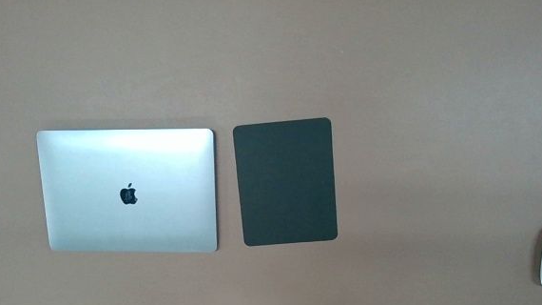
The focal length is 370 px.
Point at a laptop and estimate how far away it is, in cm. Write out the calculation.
Position in the image: (126, 190)
Endpoints: (42, 192), (214, 190)
Size in pixels = √((214 − 42)² + (192 − 190)²) = 172 px
Physical size ≈ 30.3 cm
Depth = focal length × physical size / size in pixels = 370 × 30.3 / 172 = 65.2 cm
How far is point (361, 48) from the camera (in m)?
0.589
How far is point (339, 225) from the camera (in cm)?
64.1
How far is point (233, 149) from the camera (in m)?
0.623
